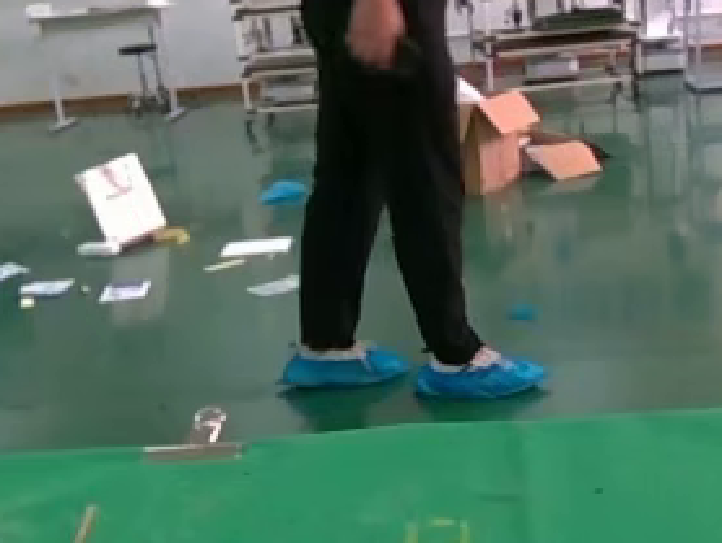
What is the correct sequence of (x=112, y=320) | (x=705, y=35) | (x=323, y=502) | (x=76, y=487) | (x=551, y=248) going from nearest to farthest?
(x=323, y=502)
(x=76, y=487)
(x=112, y=320)
(x=551, y=248)
(x=705, y=35)

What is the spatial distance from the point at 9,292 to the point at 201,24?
335.8cm

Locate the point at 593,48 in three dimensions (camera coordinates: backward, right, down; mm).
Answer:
(-6019, 1397, -1341)

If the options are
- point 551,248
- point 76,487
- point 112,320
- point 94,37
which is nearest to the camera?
point 76,487

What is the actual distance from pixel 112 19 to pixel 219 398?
4.511 meters

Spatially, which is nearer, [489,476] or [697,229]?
[489,476]

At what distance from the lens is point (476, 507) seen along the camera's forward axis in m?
0.653

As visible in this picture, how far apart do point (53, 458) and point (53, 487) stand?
47 mm

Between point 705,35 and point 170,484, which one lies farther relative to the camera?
point 705,35

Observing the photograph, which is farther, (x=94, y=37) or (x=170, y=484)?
(x=94, y=37)

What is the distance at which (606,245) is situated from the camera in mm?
3582

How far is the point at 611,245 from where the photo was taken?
11.728 feet

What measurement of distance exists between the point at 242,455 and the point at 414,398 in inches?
68.88

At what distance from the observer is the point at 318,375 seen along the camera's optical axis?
101.88 inches

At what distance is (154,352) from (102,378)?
19.2 centimetres

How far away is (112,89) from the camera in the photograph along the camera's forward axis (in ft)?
22.124

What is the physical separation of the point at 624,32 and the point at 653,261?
2.952m

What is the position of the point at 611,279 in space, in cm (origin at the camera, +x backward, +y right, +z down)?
(-325.0, 81.5, 2.5)

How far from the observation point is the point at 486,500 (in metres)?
0.658

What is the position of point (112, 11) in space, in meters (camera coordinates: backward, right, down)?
(-6.555, -1.534, -1.622)

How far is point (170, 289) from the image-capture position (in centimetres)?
353.9

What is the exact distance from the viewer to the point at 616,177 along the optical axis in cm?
447.9

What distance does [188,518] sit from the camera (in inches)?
27.06
